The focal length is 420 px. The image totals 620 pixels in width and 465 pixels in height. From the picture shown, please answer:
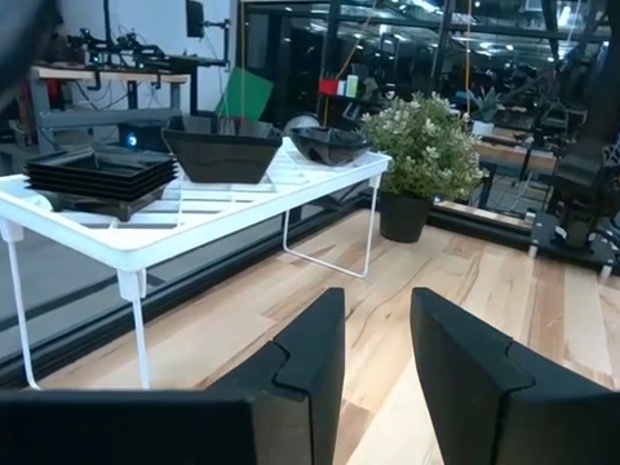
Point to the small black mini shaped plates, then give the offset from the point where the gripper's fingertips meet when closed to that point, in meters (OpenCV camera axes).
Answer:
(101, 165), offset (-0.140, -0.059, 0.146)

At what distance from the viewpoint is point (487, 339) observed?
0.073 metres

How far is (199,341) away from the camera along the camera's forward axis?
38.2 centimetres

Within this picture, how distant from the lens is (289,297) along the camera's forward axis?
467 millimetres

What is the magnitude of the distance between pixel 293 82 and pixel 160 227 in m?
5.157

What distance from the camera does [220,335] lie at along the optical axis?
1.290 ft

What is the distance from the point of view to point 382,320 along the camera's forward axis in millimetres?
439

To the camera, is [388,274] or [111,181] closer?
[111,181]

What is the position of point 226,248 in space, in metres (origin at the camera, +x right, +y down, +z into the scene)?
(-0.105, 0.021, 0.543)

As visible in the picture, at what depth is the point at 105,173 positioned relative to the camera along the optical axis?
237 millimetres

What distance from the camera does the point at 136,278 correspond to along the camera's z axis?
0.738 feet

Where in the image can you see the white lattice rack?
[191,212]

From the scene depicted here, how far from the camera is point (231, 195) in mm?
315

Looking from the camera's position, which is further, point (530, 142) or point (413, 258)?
point (530, 142)

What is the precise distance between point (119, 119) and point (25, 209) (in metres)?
3.659

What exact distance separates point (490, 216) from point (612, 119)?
281mm

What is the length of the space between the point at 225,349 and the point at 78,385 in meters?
0.112

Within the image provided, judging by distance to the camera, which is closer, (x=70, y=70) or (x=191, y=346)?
(x=191, y=346)

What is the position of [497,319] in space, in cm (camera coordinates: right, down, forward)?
(21.3, 9.9, 45.7)
